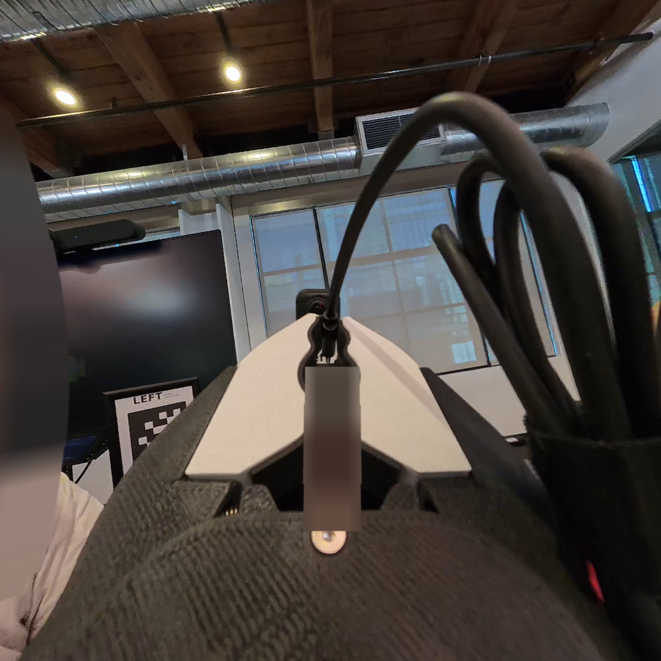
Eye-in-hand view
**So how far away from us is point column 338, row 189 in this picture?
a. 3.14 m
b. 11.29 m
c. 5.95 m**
a

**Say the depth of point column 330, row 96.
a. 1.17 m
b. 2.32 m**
b

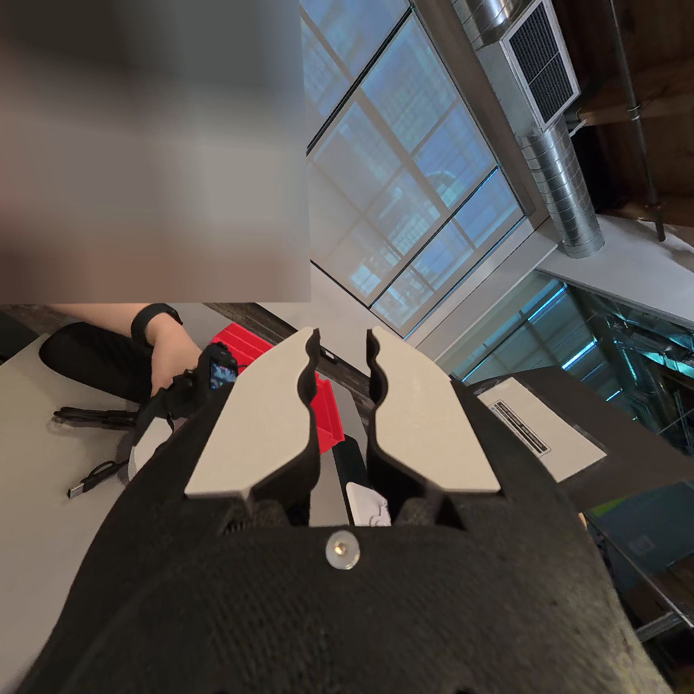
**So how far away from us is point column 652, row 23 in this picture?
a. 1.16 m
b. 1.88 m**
b

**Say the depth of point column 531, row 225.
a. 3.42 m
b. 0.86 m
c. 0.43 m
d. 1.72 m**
a

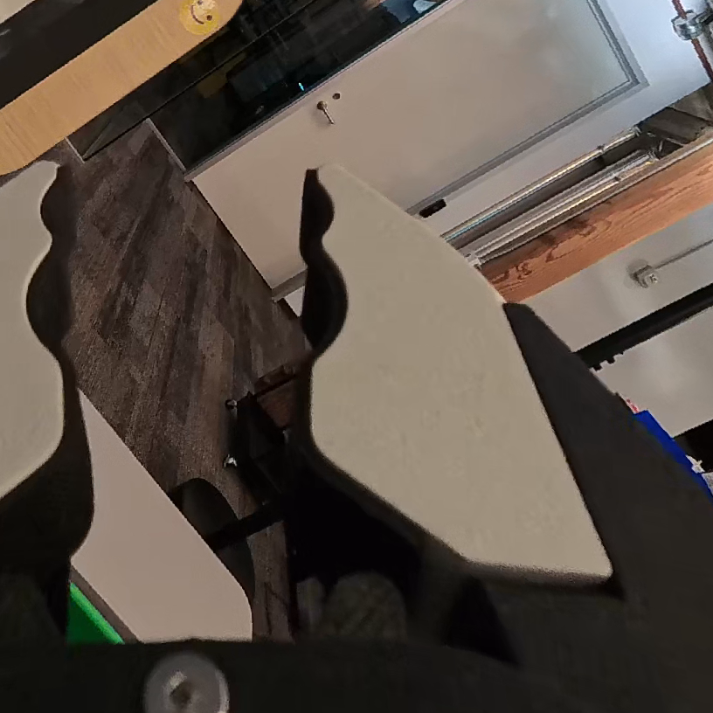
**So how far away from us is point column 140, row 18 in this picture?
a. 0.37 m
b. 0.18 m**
a

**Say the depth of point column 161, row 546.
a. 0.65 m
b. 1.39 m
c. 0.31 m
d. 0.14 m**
a

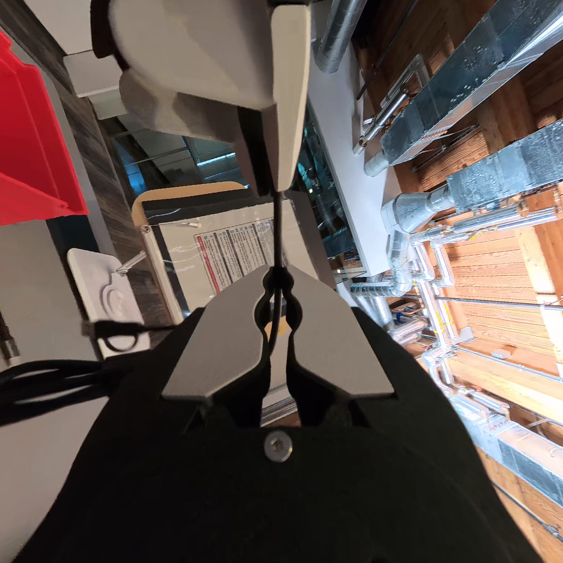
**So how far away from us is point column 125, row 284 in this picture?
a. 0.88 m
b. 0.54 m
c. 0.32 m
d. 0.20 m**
b

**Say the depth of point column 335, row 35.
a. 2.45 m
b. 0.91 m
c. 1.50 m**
a

